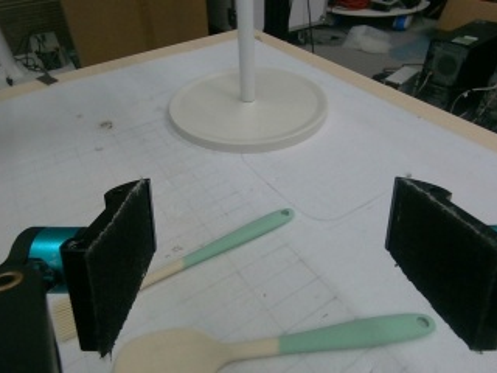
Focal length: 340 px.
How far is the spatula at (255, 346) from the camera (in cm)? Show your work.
Actual size ≈ 20.1 cm
Edge pixels: (119, 355), (426, 335)
Size in pixels = √((426 - 119)² + (355 - 335)²) = 308 px
Depth = focal length × actual size / size in pixels = 340 × 20.1 / 308 = 22.2 cm
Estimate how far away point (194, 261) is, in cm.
26.7
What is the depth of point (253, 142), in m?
0.374
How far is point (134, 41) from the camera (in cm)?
182.2
